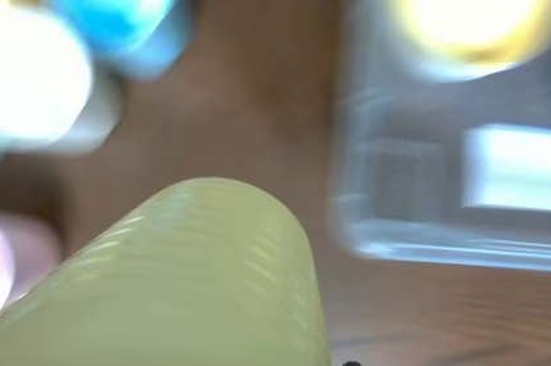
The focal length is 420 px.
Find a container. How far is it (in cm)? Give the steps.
Position in the image: (490, 181)
Opposite edges: (530, 269), (547, 49)
Size in the image = sqrt((547 - 530)**2 + (269 - 49)**2) = 221 px
True size ~ 20.0 cm
Depth = focal length * true size / size in the image = 420 * 20.0 / 221 = 38.0 cm
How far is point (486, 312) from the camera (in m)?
0.387
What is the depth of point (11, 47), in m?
0.263
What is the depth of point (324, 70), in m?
0.361
